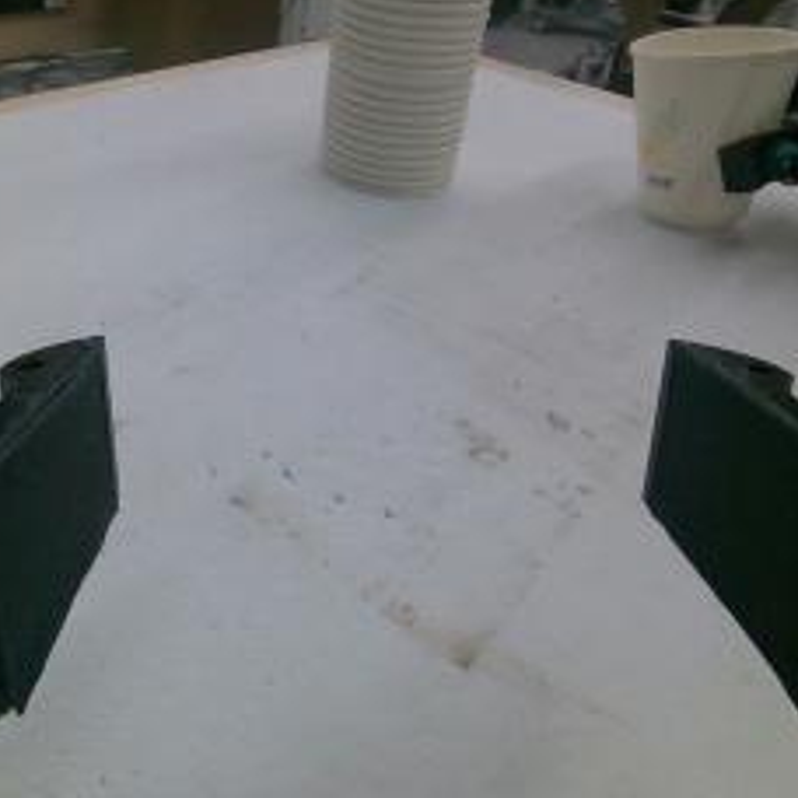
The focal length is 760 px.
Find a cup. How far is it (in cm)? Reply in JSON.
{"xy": [715, 71], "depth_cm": 34.1}
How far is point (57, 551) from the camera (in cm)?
8.5
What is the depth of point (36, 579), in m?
0.079
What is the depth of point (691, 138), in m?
0.361
